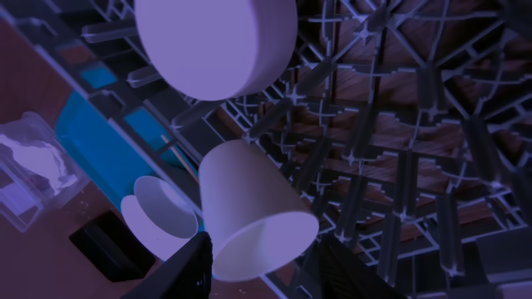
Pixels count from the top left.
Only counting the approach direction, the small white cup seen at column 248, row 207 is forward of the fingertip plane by 62 mm.
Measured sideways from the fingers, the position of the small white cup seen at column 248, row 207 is 9 mm to the left.
